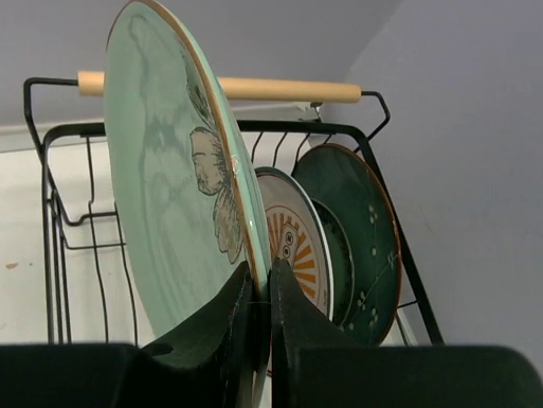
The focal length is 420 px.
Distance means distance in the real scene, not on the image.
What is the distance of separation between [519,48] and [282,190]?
260 mm

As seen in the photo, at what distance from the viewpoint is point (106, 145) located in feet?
1.642

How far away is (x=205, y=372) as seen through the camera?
0.209ft

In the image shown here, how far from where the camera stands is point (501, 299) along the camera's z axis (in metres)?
0.456

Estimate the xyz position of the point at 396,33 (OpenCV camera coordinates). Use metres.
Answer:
(0.151, -0.206, 0.506)

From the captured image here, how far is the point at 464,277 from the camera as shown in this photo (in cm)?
49.1

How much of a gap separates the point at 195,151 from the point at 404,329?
1.449ft

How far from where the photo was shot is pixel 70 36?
1.313ft

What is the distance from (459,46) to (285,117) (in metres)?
0.259

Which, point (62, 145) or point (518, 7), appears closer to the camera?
point (518, 7)

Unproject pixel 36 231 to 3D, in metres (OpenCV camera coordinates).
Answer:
(-0.242, 0.029, 0.433)

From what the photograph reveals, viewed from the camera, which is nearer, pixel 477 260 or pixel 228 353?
pixel 228 353

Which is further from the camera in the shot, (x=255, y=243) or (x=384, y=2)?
(x=384, y=2)

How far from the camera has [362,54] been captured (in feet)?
1.848

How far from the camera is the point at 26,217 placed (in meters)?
0.435

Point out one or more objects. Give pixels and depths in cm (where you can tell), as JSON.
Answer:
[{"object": "dark teal plate", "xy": [363, 232], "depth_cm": 37.1}, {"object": "black wire dish rack", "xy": [67, 222]}, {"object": "pale mint plate", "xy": [167, 190], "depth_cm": 22.7}]

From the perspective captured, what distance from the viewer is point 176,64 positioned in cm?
18.4

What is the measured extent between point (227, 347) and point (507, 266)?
0.447 m
